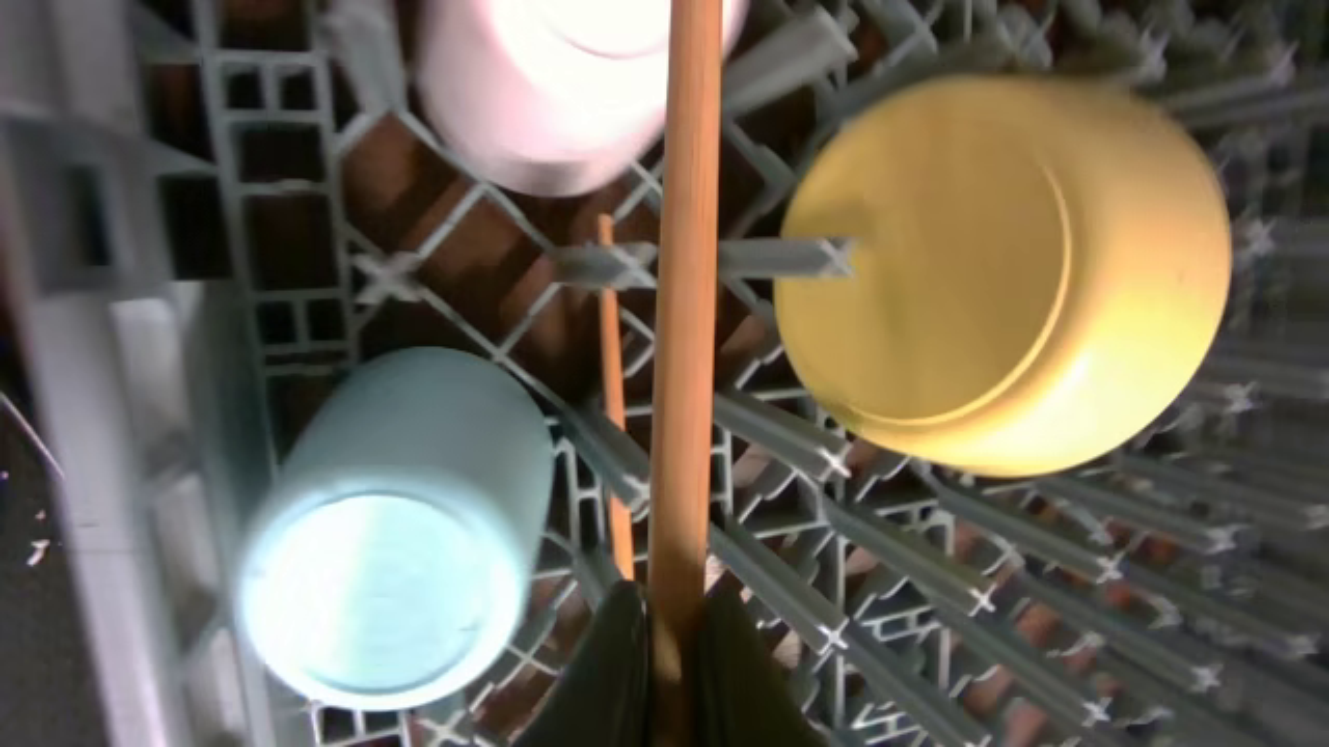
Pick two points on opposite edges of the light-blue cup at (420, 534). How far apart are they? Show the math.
Real size ≈ 5.3 cm
Edge pixels: (269, 497), (533, 563)
Size in pixels = sqrt((533 - 269)^2 + (563 - 497)^2) = 272 px
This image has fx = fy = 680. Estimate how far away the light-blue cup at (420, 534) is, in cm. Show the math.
Depth = focal length * real size / size in pixels = 680 * 5.3 / 272 = 13.2 cm
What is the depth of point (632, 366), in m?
0.233
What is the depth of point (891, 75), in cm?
21.7
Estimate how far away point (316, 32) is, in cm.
19.6
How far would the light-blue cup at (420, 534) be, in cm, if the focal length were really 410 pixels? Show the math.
Depth = focal length * real size / size in pixels = 410 * 5.3 / 272 = 8.0 cm
